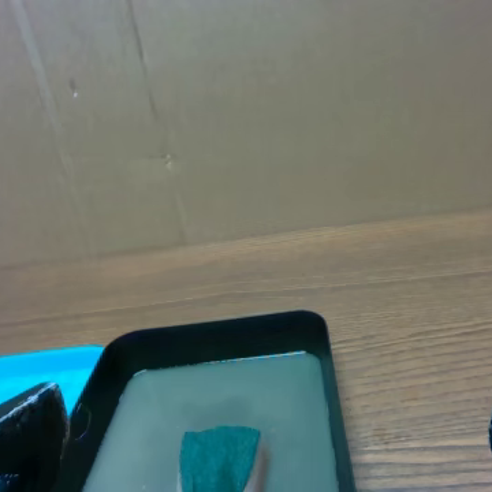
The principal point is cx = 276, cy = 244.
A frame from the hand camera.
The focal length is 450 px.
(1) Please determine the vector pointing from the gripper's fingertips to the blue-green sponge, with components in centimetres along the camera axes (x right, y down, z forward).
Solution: (-3.4, 9.4, 17.0)
